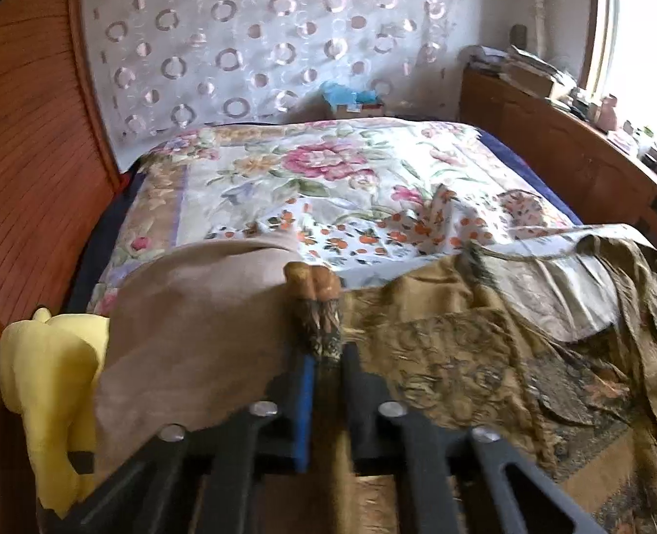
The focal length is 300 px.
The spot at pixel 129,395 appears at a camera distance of 116 mm.
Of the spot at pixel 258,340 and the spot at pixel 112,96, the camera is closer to the spot at pixel 258,340.
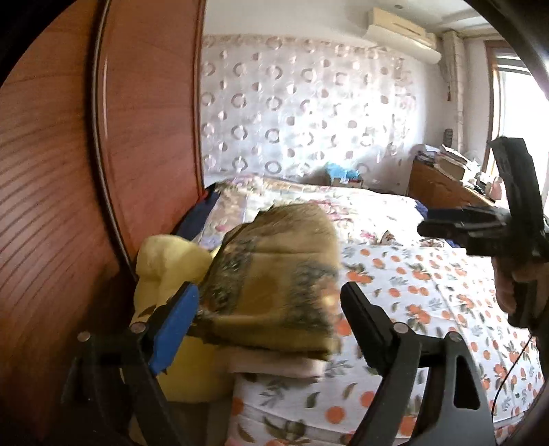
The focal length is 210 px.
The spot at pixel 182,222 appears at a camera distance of 909 mm.
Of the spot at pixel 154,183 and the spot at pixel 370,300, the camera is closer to the spot at pixel 370,300.
